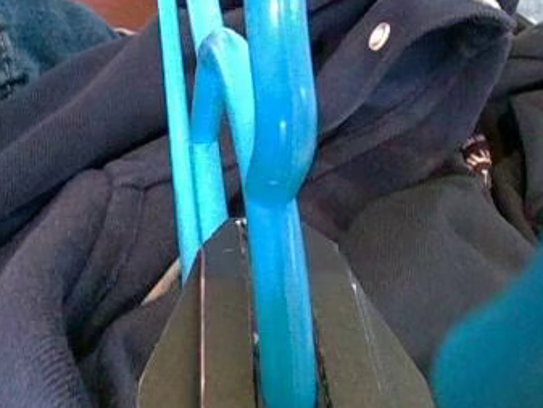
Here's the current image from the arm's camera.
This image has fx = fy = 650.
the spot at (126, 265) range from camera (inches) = 7.0
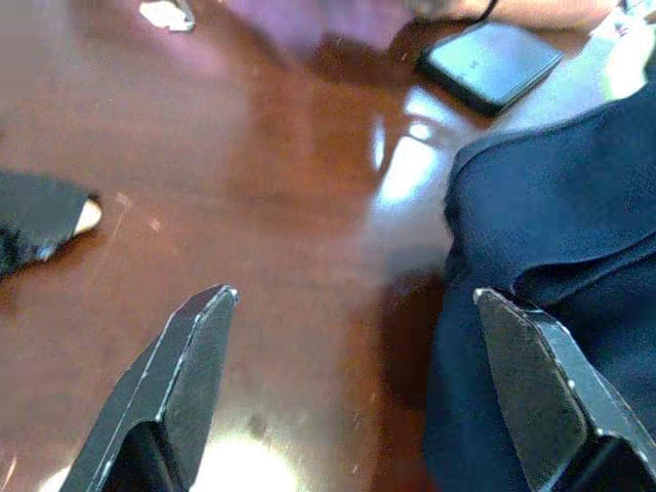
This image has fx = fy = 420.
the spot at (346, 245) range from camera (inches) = 8.5
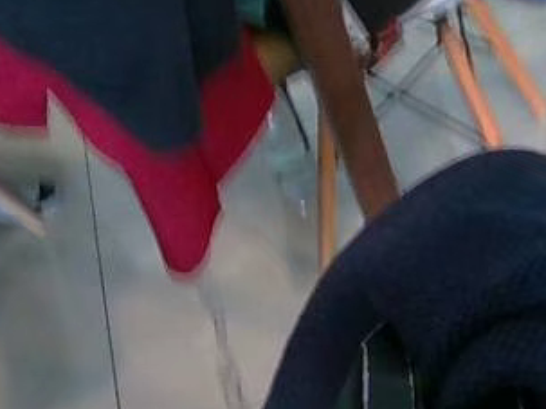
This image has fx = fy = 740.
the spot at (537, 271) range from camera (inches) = 3.3
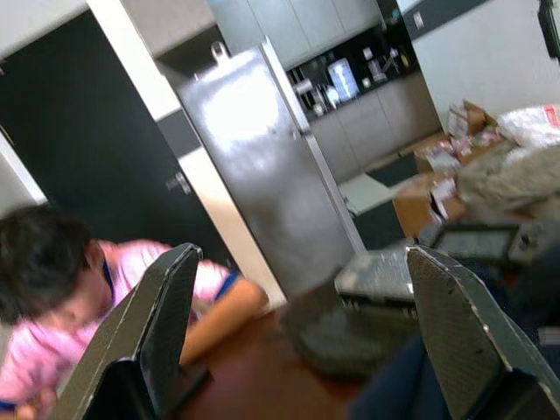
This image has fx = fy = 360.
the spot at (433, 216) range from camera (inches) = 64.2
